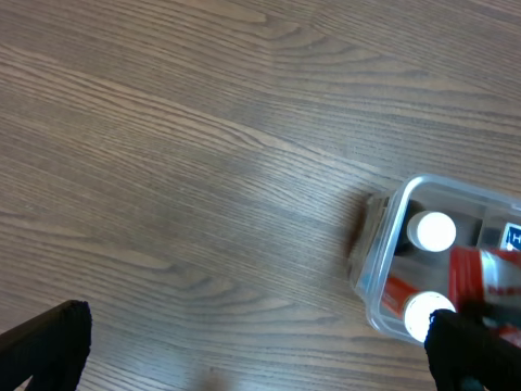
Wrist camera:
Q1. Tell me how wide the white cap seen at (431, 229) is. (in mm) Return JSON.
A1. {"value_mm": 36}

Q2. Tell me how far into the scene the white cap seen at (431, 229) sits, measured from the camera. (in mm) Return JSON.
A2. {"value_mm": 261}

